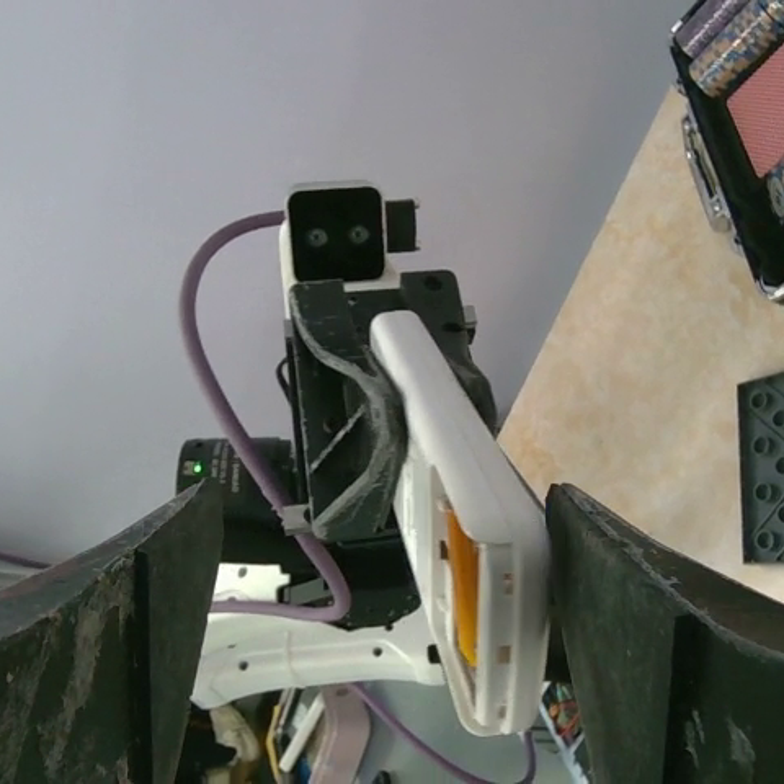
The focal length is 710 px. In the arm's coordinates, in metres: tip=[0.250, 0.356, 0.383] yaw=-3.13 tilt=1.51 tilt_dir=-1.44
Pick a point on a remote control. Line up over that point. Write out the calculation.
Remote control: at (448, 449)
Where the gripper would land: (432, 505)
Offset right in the image: about 0.010 m
Offset up in the image: about 0.008 m
Image right, in the arm's axes = (cos(yaw), sin(yaw)) = (cos(-3.13), sin(-3.13)) = (-1.000, -0.012)
Image up, in the arm's axes = (-sin(yaw), cos(yaw)) = (0.012, -1.000)
Move = offset right * image right + offset up * image up = 0.010 * (-1.000, -0.012) + 0.008 * (0.012, -1.000) = (-0.010, -0.008) m
Goal = tip + move = (0.250, 0.356) + (-0.010, -0.008) = (0.240, 0.348) m
Length of the move = sqrt((-0.010)^2 + (-0.008)^2) = 0.013 m
Lined up before moving (within 0.02 m)? 0.013 < 0.02, so yes
